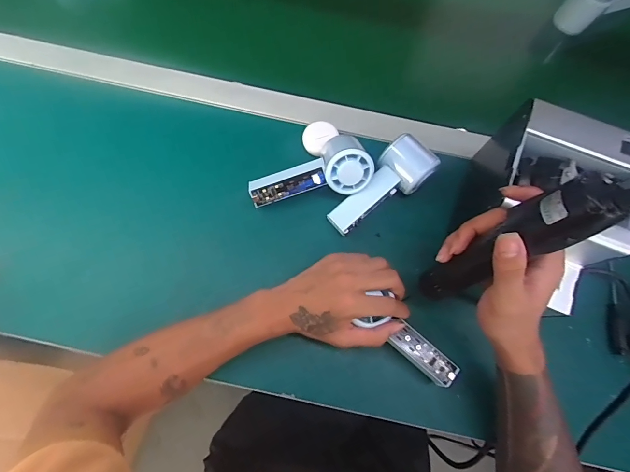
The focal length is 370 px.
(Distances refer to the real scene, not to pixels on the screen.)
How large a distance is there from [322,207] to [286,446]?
0.336 m

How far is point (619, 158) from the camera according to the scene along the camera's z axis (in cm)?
34.8

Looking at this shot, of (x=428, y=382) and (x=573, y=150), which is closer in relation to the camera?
(x=573, y=150)

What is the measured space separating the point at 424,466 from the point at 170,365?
0.403 metres

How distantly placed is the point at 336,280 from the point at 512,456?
0.246 metres

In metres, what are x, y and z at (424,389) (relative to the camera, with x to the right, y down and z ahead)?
(0.128, 0.180, 0.438)

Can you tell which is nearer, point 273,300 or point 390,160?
point 273,300

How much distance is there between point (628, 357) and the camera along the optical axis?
426 millimetres

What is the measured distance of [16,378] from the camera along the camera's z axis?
0.410 metres

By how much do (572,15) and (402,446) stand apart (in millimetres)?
681

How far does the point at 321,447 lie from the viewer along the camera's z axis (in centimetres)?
52.3

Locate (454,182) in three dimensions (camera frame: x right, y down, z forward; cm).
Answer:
(18.7, -7.2, 50.1)

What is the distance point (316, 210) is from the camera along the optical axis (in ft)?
1.627

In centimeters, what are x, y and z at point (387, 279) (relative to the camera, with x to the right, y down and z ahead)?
(7.4, 4.5, 38.3)

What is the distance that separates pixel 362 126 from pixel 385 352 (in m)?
0.305

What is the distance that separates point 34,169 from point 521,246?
764 mm

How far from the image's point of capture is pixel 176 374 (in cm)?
37.8

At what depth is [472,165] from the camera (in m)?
0.496

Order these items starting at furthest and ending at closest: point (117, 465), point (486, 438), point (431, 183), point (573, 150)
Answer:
point (431, 183) → point (486, 438) → point (573, 150) → point (117, 465)

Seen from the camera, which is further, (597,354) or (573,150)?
(597,354)

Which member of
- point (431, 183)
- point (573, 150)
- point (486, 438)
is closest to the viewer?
point (573, 150)

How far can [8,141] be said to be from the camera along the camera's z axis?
64.3cm

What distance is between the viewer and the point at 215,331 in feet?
1.275
